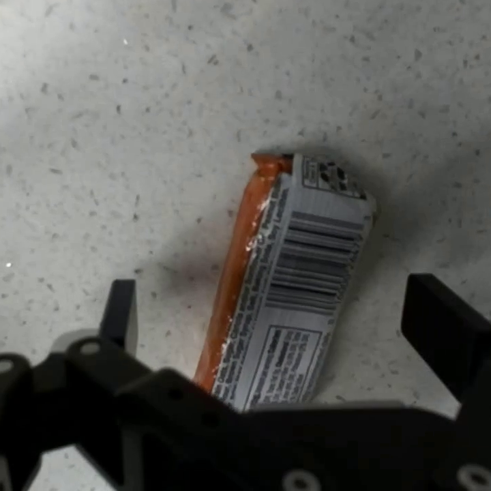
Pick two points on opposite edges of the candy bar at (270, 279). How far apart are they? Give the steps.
Real size ~ 4.0 cm
Endpoints: (223, 267), (343, 299)
Apparent size = sqrt((343 - 223)**2 + (299 - 267)**2) = 124 px
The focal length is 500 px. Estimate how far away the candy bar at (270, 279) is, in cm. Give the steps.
Distance from the camera = focal length * real size / apparent size = 500 * 4.0 / 124 = 16.1 cm
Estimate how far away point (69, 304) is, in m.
0.181
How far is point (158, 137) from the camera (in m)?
0.165
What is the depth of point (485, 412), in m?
0.082
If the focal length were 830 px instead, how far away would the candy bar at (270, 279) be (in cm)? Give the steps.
Distance from the camera = focal length * real size / apparent size = 830 * 4.0 / 124 = 26.8 cm
